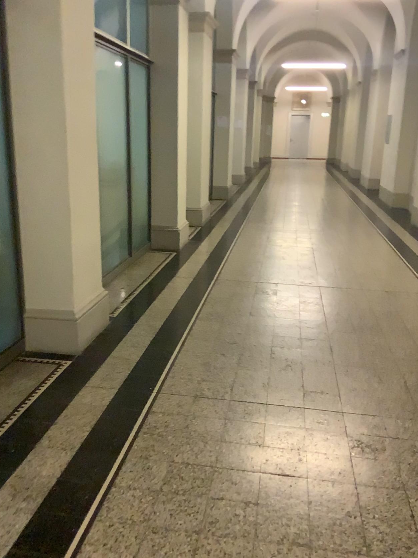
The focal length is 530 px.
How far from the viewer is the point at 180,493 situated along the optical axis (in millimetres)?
2190

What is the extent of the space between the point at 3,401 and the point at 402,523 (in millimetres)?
1987

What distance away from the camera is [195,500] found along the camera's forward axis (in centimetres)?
215

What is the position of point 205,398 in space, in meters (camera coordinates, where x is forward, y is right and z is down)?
(2.97, -0.02, 0.67)

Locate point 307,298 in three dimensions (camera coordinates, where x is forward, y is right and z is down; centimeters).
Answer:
(476, 88, 18)

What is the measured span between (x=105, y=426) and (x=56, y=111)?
184 cm

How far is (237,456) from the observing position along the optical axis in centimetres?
246

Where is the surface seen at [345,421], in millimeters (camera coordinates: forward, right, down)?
(2769, 704, 734)

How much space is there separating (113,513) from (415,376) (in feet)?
6.81

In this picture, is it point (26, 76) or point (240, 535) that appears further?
point (26, 76)

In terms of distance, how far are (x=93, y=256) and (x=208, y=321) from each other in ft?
3.38

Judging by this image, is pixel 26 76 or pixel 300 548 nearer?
pixel 300 548

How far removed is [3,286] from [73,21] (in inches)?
65.7

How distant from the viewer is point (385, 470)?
2.38m

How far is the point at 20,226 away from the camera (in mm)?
3369

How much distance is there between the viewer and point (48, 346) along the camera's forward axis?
11.5 feet

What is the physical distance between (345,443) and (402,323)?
191 centimetres

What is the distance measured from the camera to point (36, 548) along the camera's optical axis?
6.15ft

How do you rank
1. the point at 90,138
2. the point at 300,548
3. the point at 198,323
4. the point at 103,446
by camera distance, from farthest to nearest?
the point at 198,323 > the point at 90,138 > the point at 103,446 > the point at 300,548

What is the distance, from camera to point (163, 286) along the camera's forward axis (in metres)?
4.92

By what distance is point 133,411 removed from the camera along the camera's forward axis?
2.81 m

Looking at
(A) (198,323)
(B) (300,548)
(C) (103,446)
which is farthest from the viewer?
(A) (198,323)

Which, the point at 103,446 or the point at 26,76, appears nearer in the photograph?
the point at 103,446
